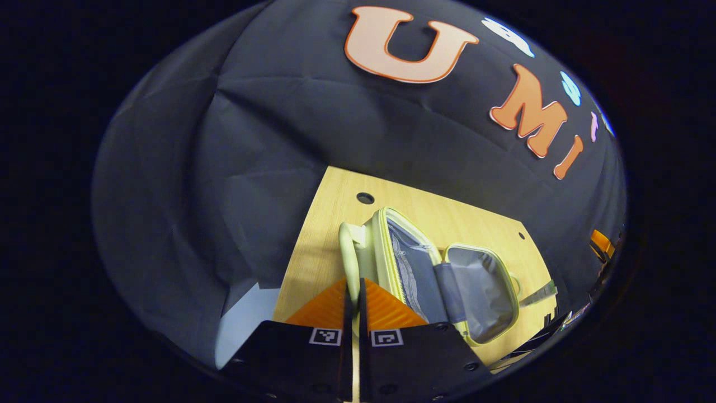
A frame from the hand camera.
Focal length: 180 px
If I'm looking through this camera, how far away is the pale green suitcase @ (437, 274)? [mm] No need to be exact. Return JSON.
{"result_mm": 314}
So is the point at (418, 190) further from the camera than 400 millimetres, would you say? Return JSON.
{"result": true}
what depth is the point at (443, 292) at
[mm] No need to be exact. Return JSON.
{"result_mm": 286}
